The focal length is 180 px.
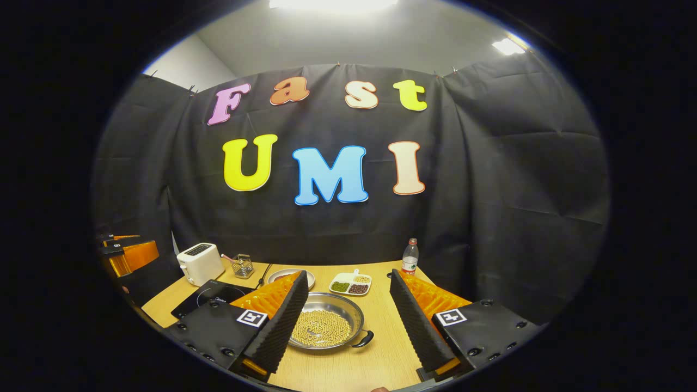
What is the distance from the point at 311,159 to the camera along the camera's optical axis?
0.77 metres

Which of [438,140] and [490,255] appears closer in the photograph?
[490,255]

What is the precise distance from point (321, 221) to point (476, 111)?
1.06 meters

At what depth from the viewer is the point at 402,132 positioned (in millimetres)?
796

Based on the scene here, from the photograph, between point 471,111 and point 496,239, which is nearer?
point 496,239

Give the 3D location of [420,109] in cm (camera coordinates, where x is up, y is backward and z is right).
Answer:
(57.4, -79.3, 39.4)

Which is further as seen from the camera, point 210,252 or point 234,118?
point 234,118

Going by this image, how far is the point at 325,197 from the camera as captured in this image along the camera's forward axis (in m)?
0.79

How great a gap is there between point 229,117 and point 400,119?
0.96 m

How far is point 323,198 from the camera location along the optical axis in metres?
0.80

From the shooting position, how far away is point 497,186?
59.0 centimetres

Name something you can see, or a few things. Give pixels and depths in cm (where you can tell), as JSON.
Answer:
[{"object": "pot", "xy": [326, 326], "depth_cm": 38.5}, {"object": "wooden table", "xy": [381, 348]}]

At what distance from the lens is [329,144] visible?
0.78 m

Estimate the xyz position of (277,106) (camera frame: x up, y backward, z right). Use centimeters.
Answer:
(55.6, -73.6, -38.0)

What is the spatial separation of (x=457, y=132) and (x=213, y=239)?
4.992 ft

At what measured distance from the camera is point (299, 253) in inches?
31.91

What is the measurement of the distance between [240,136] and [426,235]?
3.762 feet

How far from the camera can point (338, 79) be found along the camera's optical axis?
2.438 feet
